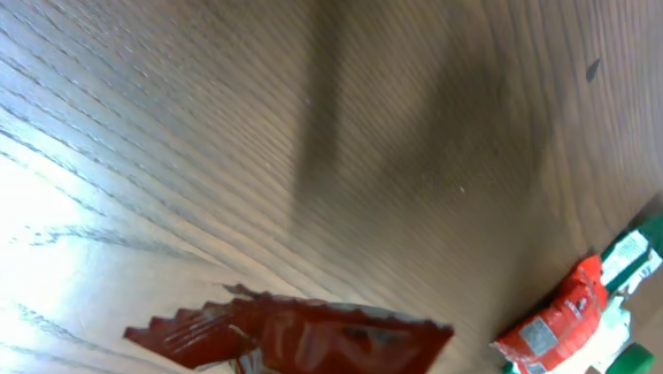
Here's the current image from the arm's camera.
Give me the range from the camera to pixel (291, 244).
~22.2 centimetres
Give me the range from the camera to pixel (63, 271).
~16.9 centimetres
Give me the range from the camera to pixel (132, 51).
~14.1 centimetres
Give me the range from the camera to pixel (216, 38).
~15.2 centimetres
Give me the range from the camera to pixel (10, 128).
~13.6 centimetres
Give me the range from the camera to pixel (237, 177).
~18.6 centimetres
